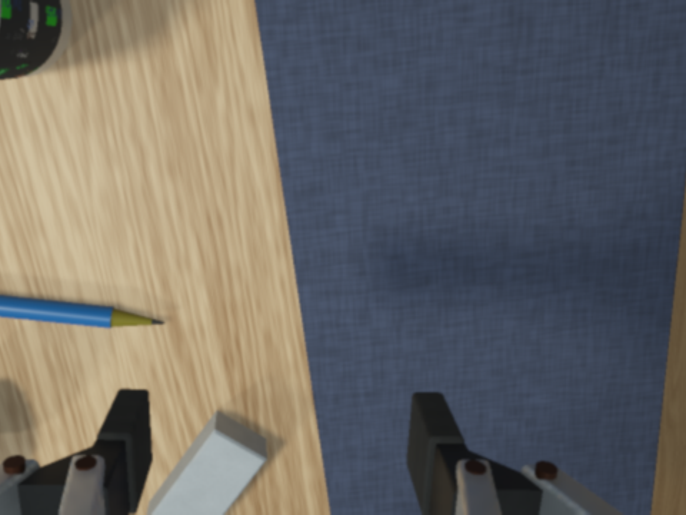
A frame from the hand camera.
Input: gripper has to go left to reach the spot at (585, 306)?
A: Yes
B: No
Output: B: No
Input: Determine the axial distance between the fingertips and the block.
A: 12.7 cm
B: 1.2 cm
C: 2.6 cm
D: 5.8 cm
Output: A: 12.7 cm
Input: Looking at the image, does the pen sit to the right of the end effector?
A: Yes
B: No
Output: B: No
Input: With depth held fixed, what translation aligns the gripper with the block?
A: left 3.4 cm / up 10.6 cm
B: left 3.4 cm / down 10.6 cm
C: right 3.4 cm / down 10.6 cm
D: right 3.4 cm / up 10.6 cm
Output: B: left 3.4 cm / down 10.6 cm
